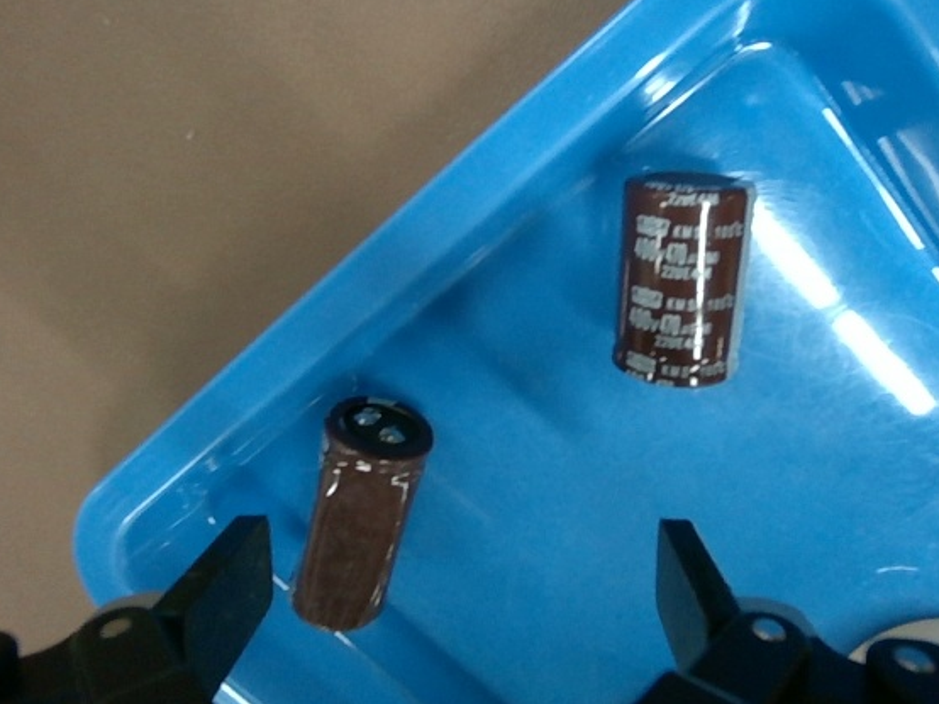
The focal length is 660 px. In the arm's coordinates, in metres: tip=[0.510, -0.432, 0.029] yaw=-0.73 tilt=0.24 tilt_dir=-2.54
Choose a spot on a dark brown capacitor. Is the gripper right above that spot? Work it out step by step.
Dark brown capacitor: at (377, 443)
Going straight down, the gripper lands at: (477, 476)
Gap right in the image ≈ -0.023 m
Gap up in the image ≈ 0.024 m
Image right, in the arm's axes = (cos(yaw), sin(yaw)) = (cos(-0.73), sin(-0.73)) = (0.745, -0.667)
Image up, in the arm's axes = (-sin(yaw), cos(yaw)) = (0.667, 0.745)
Move = gap right × image right + gap up × image up = -0.023 × (0.745, -0.667) + 0.024 × (0.667, 0.745) = (-0.001, 0.033) m
Target = tip + move = (0.510, -0.432) + (-0.001, 0.033) = (0.509, -0.399) m
Distance to move = √((-0.001)² + 0.033²) = 0.033 m
Lined up (within 0.02 m)? 0.033 ≥ 0.02, so no
